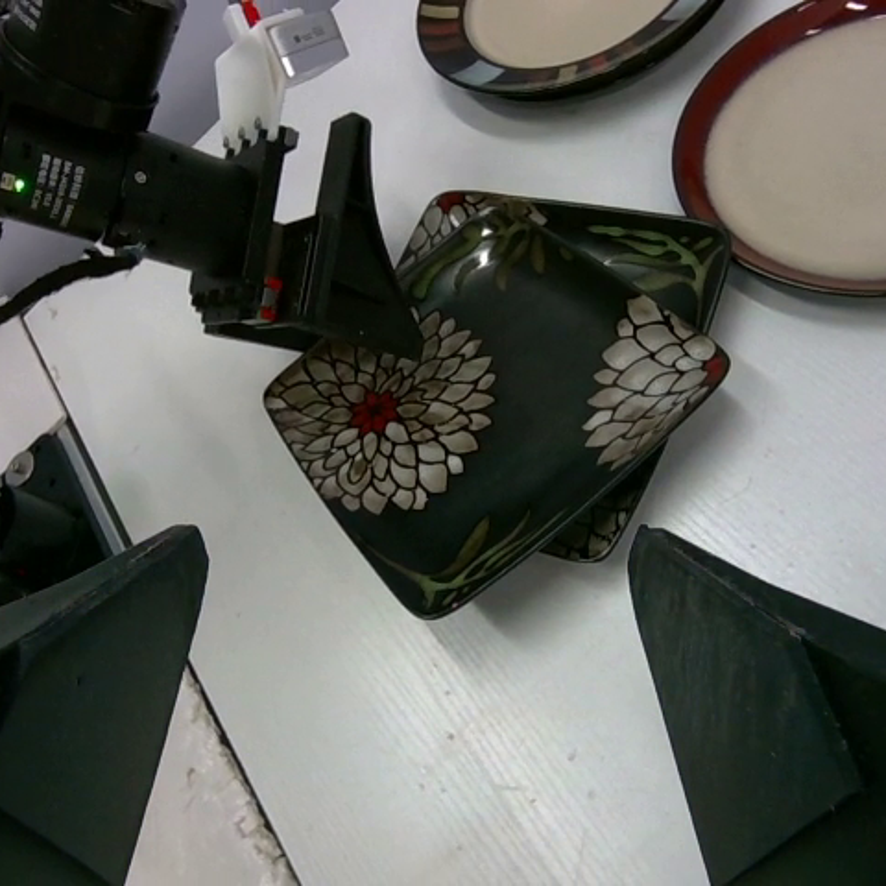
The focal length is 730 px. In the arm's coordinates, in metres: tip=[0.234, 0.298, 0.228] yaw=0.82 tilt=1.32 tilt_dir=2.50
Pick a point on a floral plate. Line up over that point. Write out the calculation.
Floral plate: pixel (449, 460)
Spot straight below the gripper: (613, 674)
Error right in the image ≈ -0.065 m
Error up in the image ≈ 0.106 m
Image right, in the arm's axes = (cos(yaw), sin(yaw)) = (cos(0.82), sin(0.82)) = (0.682, 0.731)
Image up, in the arm's axes = (-sin(yaw), cos(yaw)) = (-0.731, 0.682)
Move = error right × image right + error up × image up = -0.065 × (0.682, 0.731) + 0.106 × (-0.731, 0.682) = (-0.122, 0.025) m
Goal = tip + move = (0.234, 0.298) + (-0.122, 0.025) = (0.112, 0.323) m
Length of the move = √((-0.122)² + 0.025²) = 0.125 m
Lined up before the move (within 0.02 m)? 0.125 ≥ 0.02, so no
